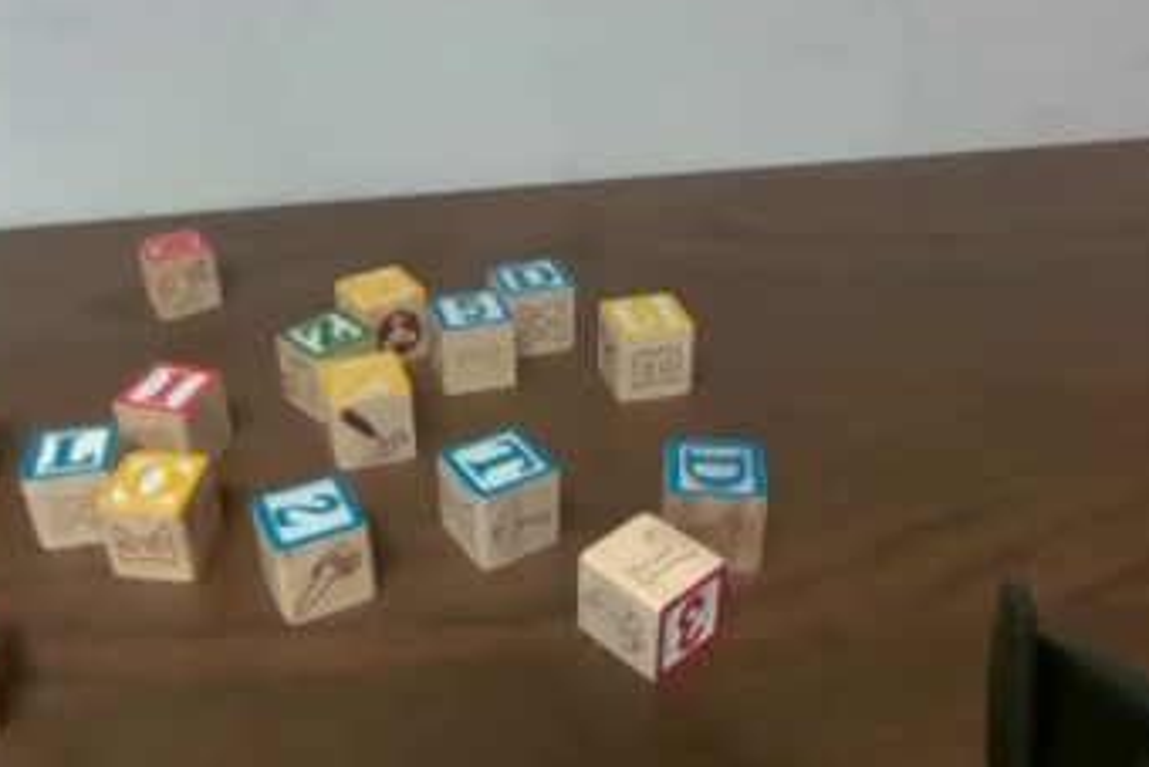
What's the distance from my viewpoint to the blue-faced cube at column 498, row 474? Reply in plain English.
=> The blue-faced cube at column 498, row 474 appears at a camera distance of 34.8 cm.
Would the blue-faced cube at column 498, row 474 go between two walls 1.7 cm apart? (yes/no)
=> No.
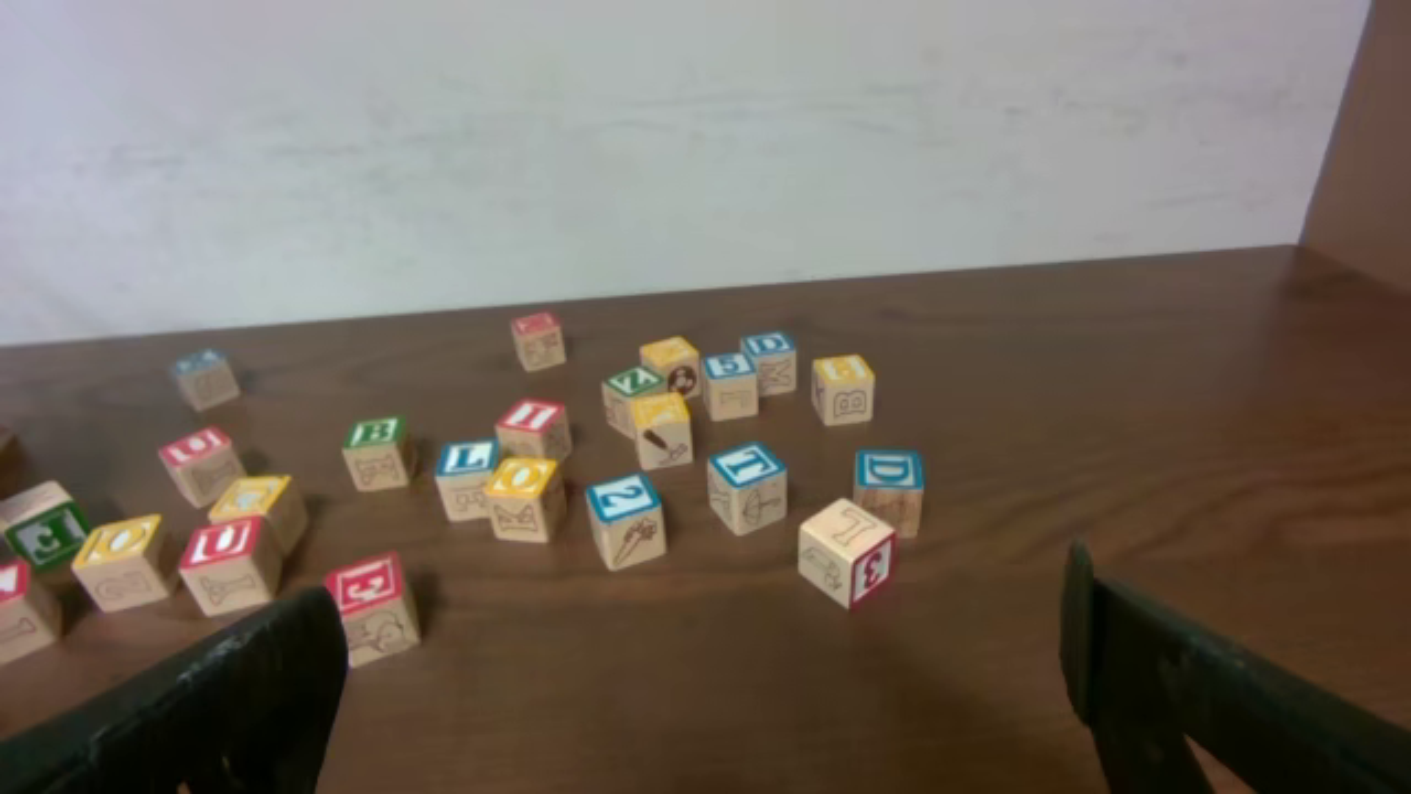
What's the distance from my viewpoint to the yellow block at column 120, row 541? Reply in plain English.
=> The yellow block at column 120, row 541 appears at a camera distance of 33.1 cm.
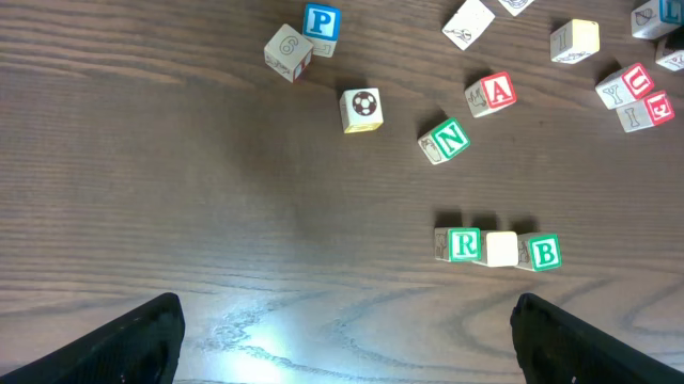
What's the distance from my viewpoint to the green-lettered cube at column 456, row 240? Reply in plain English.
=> The green-lettered cube at column 456, row 240 appears at a camera distance of 30.0 cm.
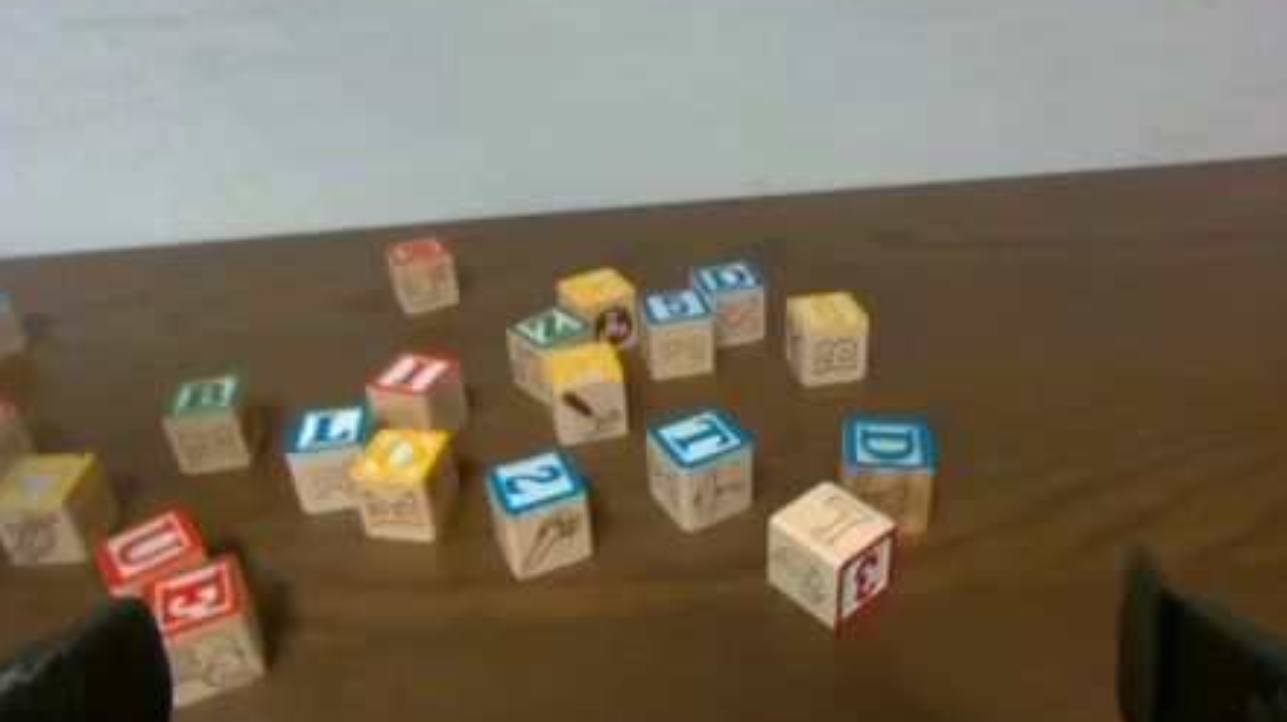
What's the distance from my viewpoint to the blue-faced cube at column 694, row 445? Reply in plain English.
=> The blue-faced cube at column 694, row 445 appears at a camera distance of 35.0 cm.
